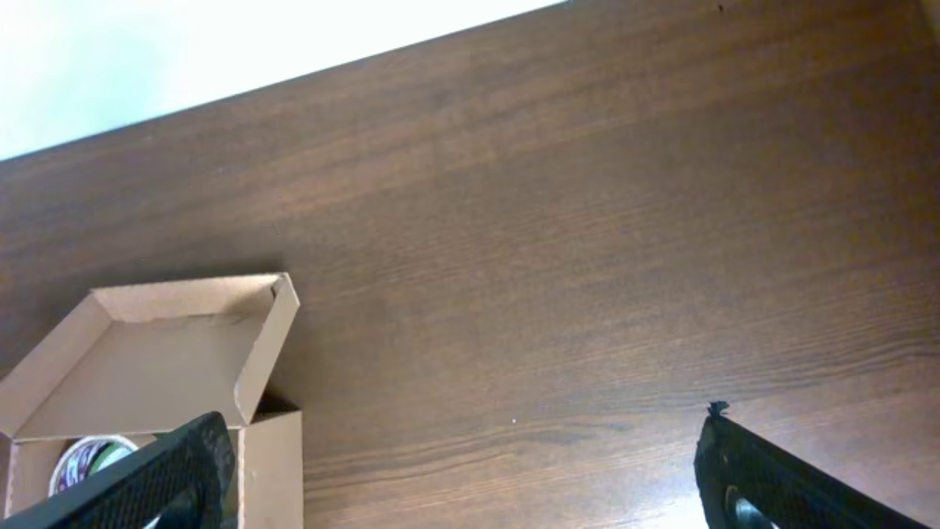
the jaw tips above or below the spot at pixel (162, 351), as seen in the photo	below
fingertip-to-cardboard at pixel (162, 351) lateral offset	left: 27.5 cm
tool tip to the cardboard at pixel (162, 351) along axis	28.0 cm
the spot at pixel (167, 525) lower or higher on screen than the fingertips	lower
